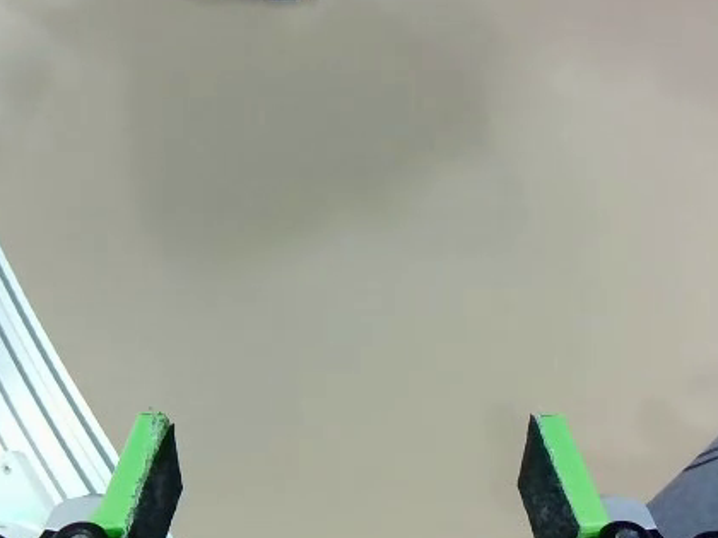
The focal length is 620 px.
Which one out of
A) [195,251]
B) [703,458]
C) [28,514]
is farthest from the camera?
[703,458]

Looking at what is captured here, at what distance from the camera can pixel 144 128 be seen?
1.289ft

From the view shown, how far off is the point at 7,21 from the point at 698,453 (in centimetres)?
60.1

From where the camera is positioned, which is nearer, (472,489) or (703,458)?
(472,489)

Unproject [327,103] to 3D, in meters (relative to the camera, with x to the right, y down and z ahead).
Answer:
(-0.020, -0.107, 0.390)

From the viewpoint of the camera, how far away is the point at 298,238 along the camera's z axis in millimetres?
375

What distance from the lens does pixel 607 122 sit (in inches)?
14.95

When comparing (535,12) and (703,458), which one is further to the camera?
(703,458)

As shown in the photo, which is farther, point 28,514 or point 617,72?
point 28,514

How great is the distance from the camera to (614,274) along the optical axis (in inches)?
14.28

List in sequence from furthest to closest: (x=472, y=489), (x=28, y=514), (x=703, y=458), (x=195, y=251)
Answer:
(x=703, y=458) > (x=28, y=514) > (x=195, y=251) > (x=472, y=489)

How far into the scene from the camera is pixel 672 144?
375mm

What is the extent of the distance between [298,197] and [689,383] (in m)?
0.275

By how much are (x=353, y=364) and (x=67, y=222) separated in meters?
0.213

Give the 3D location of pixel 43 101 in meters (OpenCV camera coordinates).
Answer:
(-0.231, -0.125, 0.402)

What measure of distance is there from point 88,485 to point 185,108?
0.343m

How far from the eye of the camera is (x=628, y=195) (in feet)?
1.216

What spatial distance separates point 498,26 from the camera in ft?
1.295

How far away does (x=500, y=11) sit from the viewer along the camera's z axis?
1.301 ft

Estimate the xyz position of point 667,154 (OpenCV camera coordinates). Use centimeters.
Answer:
(20.7, -7.7, 37.4)

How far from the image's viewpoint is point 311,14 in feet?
1.319

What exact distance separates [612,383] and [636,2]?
0.273 m

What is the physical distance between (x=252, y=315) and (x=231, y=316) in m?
0.013
